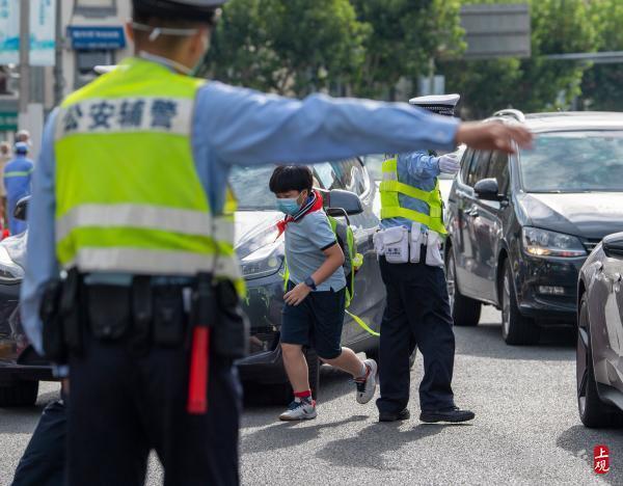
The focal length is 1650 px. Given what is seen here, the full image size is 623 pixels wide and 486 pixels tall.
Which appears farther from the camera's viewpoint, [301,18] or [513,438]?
[301,18]

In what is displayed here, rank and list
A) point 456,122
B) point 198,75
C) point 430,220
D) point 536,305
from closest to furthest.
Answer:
1. point 456,122
2. point 430,220
3. point 536,305
4. point 198,75

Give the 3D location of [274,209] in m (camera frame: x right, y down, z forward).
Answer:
(-0.22, -0.20, 9.77)

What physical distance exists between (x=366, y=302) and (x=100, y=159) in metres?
6.38

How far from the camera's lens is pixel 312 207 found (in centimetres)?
866

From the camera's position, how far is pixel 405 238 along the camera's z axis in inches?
342

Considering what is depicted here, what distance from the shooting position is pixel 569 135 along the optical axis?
13.5 m

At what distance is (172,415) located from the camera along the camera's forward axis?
3.78 m

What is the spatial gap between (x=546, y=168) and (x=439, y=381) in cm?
473

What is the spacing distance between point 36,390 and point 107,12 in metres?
52.6

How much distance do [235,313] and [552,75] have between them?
207 ft

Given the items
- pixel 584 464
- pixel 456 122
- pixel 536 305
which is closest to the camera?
pixel 456 122

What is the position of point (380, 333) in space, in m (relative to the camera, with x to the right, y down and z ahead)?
(0.38, 0.50, 9.05)

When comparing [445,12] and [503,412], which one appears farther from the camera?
[445,12]

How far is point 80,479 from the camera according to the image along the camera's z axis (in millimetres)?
3857

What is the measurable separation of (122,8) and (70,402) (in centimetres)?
5843

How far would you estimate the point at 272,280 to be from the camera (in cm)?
905

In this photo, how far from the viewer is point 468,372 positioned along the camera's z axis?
10898 millimetres

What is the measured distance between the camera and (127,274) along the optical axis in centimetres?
383

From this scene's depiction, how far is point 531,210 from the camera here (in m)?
12.5

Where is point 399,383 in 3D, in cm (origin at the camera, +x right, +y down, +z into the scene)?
(47, 75, 884)

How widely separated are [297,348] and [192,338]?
16.3 ft

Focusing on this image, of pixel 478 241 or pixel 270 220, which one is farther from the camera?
pixel 478 241
